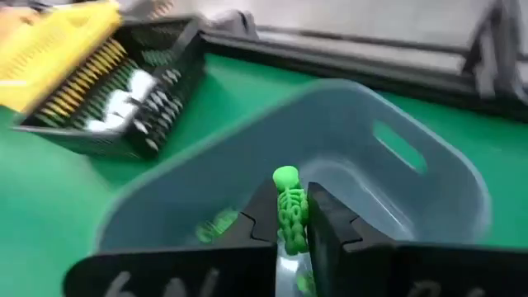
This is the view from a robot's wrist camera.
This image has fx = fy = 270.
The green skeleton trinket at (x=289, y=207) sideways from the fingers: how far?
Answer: Left by 0.1 inches
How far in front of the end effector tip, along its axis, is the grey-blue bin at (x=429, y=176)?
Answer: 0.4 inches
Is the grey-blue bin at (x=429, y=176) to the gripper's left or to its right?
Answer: Right
